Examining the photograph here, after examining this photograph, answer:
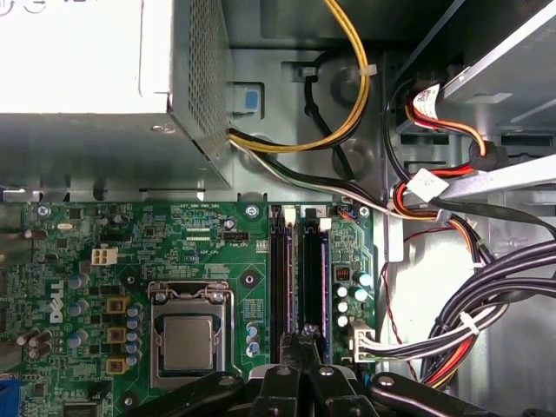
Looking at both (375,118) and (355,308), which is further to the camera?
(375,118)

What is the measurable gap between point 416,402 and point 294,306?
0.128 meters

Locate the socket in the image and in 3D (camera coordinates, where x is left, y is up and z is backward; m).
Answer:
(188, 340), at (0.054, -0.078, -0.211)

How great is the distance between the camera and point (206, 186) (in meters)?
0.215

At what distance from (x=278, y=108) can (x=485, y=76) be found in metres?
0.128

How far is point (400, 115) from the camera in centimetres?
22.6

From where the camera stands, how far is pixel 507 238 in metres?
0.187

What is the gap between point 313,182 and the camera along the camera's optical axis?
221 mm

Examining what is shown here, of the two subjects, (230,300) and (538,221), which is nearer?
(538,221)

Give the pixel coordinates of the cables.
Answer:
(486,296)

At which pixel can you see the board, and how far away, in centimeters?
(174, 243), 22.0 centimeters

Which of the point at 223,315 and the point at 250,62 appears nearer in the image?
the point at 223,315

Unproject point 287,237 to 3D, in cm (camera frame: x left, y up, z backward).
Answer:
(-0.7, -1.5, -21.8)

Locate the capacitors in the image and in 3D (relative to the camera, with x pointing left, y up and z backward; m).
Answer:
[361, 294], at (-0.053, -0.051, -0.214)

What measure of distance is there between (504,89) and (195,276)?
0.196 metres

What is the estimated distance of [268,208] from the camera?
223mm

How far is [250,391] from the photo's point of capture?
0.339 feet

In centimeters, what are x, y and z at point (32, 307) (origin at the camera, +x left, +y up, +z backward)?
(15.4, -5.9, -21.5)

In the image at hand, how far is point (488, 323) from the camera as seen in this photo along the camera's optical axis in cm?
16.6

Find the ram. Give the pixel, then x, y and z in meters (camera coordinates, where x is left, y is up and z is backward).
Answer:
[324,278], at (-0.028, -0.038, -0.204)

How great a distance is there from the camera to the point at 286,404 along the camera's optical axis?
8.5 centimetres

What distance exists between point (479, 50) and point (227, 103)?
0.419 ft

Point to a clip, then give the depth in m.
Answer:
[323,223], 0.203 m
